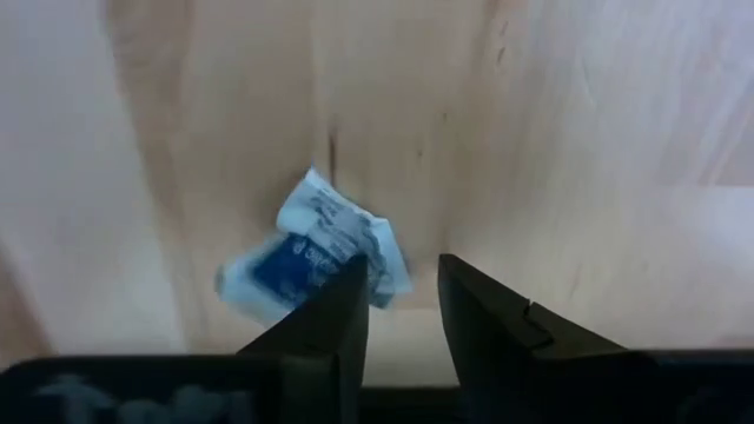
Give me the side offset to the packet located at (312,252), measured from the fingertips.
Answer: 2.8 cm to the left
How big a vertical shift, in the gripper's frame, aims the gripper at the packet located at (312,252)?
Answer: 0.7 cm up
